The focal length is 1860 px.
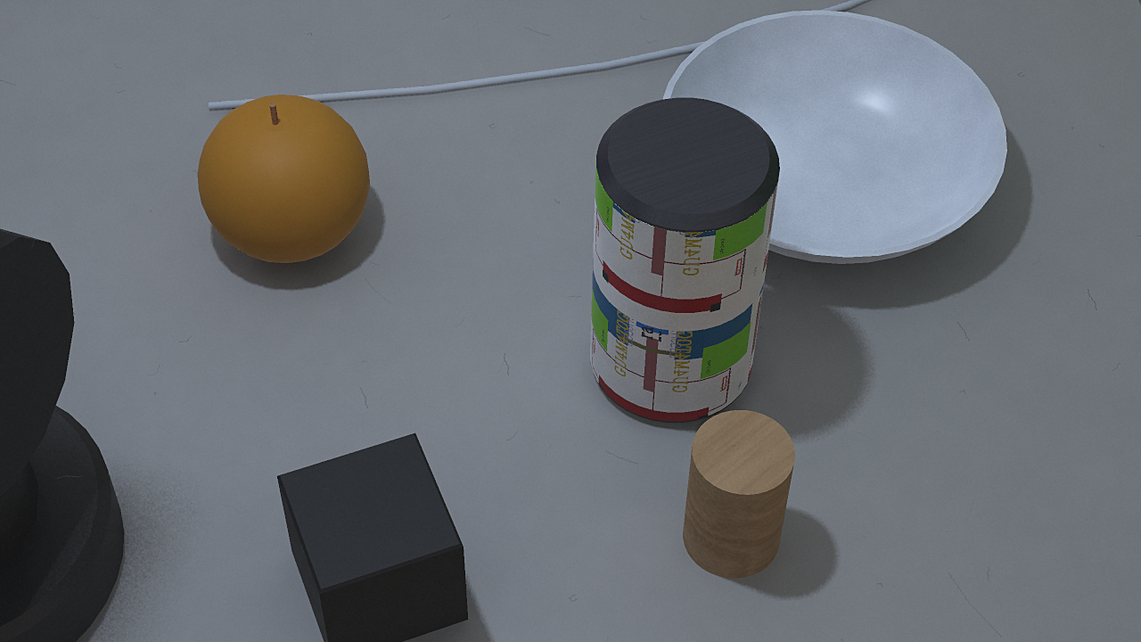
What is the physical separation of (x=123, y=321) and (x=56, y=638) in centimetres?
15.8

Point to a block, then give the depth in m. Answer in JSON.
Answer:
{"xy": [375, 544], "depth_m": 0.642}

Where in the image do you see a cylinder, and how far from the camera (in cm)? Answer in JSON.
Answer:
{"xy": [737, 493], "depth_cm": 65.2}

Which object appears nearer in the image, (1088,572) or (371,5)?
(1088,572)

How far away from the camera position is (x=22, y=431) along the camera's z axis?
1.989 feet

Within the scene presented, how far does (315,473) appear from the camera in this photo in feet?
2.17

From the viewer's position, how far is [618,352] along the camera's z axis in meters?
0.71

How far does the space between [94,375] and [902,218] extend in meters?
0.35

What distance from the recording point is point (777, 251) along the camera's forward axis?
764 mm

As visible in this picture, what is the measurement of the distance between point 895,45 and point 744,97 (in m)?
0.07

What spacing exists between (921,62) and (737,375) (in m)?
0.20

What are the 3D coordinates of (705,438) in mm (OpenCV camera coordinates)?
(48, 42, 667)

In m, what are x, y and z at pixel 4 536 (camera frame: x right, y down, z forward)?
(-0.197, 0.075, 0.647)

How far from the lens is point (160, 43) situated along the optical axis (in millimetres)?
876

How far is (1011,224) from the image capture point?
0.81 meters

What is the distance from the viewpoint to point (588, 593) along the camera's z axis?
0.69 m

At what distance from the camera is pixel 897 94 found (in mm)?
840

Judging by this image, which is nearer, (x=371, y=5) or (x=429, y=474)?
(x=429, y=474)
